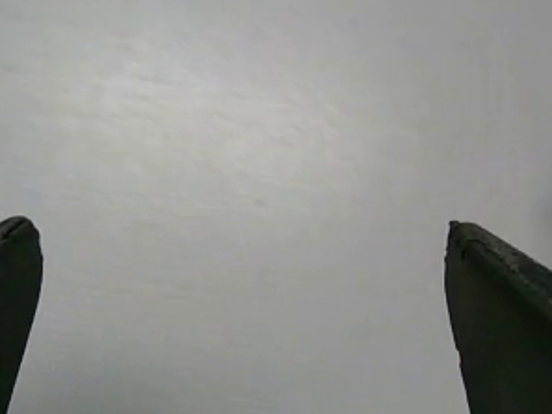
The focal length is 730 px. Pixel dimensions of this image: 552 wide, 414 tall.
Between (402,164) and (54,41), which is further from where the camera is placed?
(402,164)

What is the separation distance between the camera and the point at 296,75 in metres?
0.40

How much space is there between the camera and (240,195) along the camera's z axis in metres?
0.39

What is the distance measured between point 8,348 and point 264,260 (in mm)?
265

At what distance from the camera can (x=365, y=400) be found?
400 mm

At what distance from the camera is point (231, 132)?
0.40 meters

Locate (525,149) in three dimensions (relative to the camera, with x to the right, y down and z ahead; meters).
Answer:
(0.145, -0.034, 0.426)

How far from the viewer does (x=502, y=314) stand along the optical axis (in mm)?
114

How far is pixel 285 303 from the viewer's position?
1.296 ft

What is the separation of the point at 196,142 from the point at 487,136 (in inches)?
6.63

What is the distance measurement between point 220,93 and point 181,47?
0.108ft

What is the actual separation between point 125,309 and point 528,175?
0.787 feet

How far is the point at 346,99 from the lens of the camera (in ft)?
1.34

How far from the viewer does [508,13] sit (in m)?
0.43

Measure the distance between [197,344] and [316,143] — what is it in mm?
125

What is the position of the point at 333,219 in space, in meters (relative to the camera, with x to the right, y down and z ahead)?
(0.031, 0.006, 0.402)

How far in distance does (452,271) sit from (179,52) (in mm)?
278

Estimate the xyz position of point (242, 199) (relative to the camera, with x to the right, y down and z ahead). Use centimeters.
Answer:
(-1.8, -0.5, 39.4)

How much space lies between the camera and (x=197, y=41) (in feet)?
1.29

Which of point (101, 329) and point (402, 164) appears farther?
point (402, 164)
